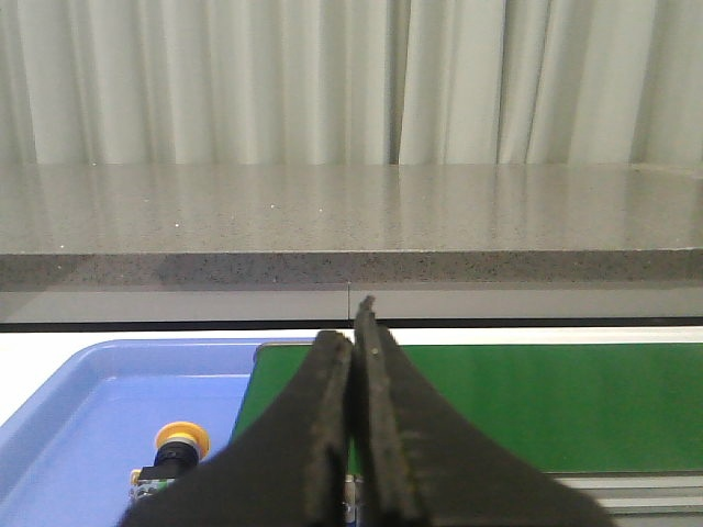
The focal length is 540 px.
* **end effector line-up move for the button seen at (177, 450) (centimeters):** 11.6 to the left, 19.3 down
* **L/R of the blue tray seen at (66, 417) w.r.t. gripper:** left
* **gripper approach distance the blue tray seen at (66, 417) (centimeters):** 27.4
* **forward reach from the gripper tips to the button seen at (177, 450) (centimeters):** 20.4
